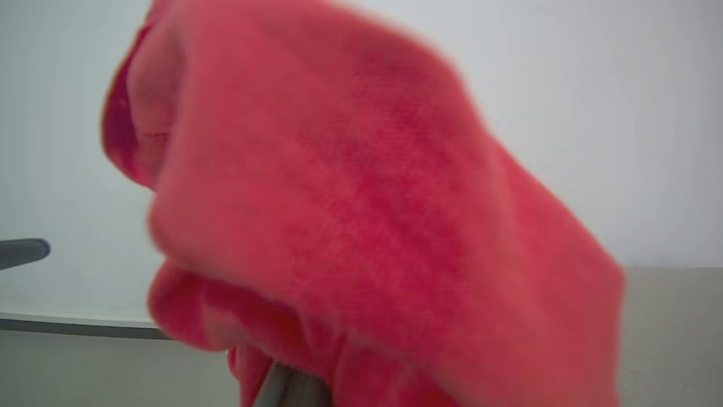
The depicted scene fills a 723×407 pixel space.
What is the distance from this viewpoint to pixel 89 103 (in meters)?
0.52

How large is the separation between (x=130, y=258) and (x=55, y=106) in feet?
1.15

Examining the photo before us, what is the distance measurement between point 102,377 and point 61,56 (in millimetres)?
690

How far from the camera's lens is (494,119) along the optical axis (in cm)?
60.4

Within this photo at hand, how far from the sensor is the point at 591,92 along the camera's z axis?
59.7cm

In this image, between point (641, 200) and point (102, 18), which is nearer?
point (102, 18)

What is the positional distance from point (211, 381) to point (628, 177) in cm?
112.2

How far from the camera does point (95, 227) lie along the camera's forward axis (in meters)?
0.60

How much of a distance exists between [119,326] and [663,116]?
1.46 m

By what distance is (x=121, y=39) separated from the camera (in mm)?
487

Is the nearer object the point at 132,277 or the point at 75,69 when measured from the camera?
the point at 75,69

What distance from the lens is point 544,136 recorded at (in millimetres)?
626

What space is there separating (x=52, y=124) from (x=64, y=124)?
0.084ft

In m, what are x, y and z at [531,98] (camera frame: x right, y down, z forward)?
(0.369, -0.229, 0.593)

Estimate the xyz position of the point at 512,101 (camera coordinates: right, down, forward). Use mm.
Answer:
(326, -222, 594)

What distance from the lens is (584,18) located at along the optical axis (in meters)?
0.54

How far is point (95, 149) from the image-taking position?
545 millimetres

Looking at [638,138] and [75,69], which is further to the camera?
[638,138]

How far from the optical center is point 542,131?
2.038 ft

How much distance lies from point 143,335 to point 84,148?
1.627ft

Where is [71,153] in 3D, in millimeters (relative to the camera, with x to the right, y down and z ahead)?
(-600, -104, 542)
